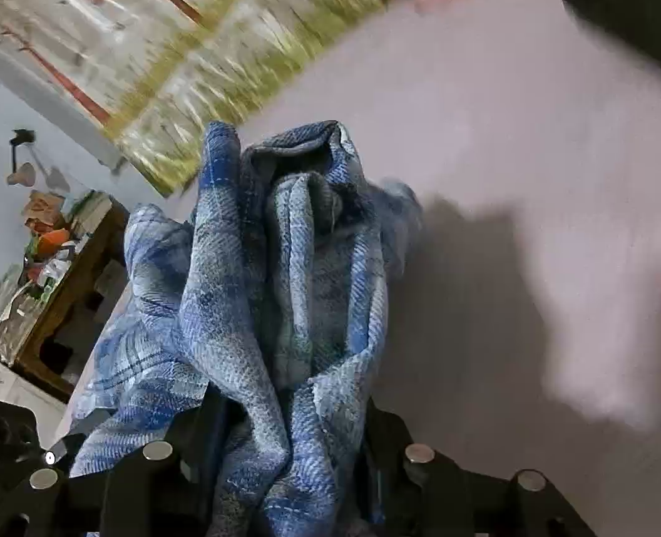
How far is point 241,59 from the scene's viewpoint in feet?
3.640

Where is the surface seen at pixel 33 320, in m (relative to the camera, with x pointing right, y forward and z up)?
(-1.225, 1.239, -0.214)

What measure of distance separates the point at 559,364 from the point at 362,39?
2.966 feet

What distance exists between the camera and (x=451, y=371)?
15.4 centimetres

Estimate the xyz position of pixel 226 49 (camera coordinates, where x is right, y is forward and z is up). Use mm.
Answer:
(-319, 1086, 728)

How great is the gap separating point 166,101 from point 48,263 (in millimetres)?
930

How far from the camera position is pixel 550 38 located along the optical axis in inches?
9.83

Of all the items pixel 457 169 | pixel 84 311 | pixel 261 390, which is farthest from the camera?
pixel 84 311

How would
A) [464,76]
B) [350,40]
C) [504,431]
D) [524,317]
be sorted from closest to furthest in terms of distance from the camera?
[504,431] → [524,317] → [464,76] → [350,40]

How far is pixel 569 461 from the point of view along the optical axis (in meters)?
0.094

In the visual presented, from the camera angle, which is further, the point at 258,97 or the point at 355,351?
the point at 258,97

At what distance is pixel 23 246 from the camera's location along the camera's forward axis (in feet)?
4.754

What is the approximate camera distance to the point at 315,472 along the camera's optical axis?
0.249 ft

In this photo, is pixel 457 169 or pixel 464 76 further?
pixel 464 76

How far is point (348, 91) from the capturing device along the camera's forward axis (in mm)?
593

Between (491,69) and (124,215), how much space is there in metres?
1.829

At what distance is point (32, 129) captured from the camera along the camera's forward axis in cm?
139.9

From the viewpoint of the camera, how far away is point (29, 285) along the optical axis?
1.303 metres

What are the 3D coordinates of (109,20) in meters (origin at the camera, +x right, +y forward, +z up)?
(-0.732, 0.968, 0.883)

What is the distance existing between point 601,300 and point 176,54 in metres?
1.379

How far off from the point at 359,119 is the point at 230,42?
2.923 ft

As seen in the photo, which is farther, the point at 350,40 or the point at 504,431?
the point at 350,40

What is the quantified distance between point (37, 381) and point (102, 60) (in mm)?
1336
